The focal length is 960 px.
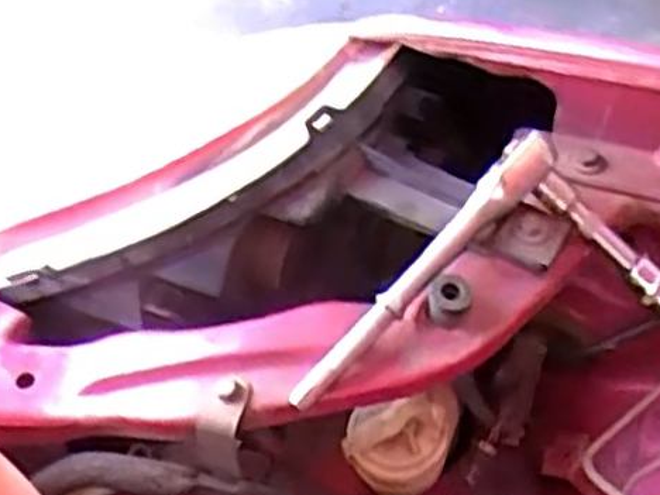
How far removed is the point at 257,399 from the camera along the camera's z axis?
448 mm

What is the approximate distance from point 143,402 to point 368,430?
112mm

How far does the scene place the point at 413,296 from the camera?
444mm

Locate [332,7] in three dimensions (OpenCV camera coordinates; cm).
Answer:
(0.7, -52.5, 212.0)

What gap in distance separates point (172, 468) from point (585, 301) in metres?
0.257

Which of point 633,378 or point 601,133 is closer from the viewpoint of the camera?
point 601,133

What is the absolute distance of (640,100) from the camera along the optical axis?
18.54 inches

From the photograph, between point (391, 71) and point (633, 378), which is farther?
point (633, 378)

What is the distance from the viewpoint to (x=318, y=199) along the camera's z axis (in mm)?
472

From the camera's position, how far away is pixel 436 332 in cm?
44.3

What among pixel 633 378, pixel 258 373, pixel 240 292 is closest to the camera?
pixel 258 373

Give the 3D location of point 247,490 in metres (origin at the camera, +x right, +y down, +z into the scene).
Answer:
(-0.040, 0.119, 0.470)

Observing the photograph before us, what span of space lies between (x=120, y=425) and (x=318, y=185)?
0.150m

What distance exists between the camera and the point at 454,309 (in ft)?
1.438

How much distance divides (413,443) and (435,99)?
0.595 feet

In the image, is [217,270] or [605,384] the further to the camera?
[605,384]

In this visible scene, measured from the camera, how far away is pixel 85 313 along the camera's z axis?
1.730 feet

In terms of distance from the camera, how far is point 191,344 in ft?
1.554

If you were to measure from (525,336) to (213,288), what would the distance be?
215 mm

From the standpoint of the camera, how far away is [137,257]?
1.587ft

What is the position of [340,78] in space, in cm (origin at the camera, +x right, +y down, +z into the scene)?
(0.6, -9.1, 51.9)

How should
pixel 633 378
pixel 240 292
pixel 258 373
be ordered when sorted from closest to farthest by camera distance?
pixel 258 373
pixel 240 292
pixel 633 378

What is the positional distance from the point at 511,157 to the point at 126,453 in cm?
24.0
